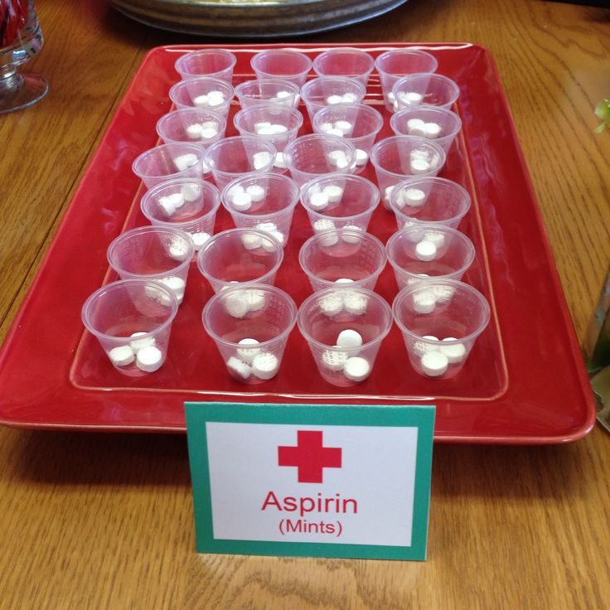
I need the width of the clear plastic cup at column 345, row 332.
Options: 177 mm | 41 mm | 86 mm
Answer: 41 mm
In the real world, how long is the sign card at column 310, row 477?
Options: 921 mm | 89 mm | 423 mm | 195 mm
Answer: 89 mm
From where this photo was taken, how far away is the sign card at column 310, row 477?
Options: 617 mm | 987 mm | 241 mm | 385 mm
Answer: 385 mm
